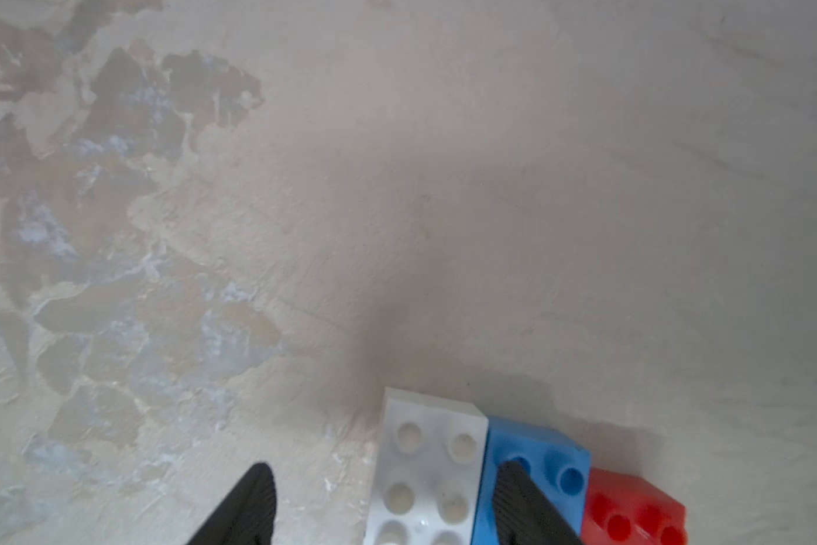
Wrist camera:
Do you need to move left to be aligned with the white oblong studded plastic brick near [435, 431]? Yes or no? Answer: no
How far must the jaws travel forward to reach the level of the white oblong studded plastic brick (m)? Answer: I'd say 0.025 metres.
